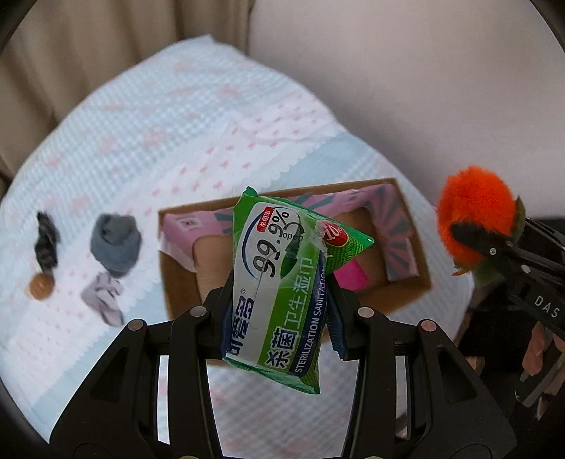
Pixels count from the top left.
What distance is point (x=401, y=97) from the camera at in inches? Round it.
16 inches
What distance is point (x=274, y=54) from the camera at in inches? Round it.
23 inches
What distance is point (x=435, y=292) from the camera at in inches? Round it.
12 inches
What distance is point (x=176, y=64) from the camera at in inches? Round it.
16 inches
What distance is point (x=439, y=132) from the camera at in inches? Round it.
15 inches
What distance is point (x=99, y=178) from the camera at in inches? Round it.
13 inches
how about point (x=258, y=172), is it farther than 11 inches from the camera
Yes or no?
yes
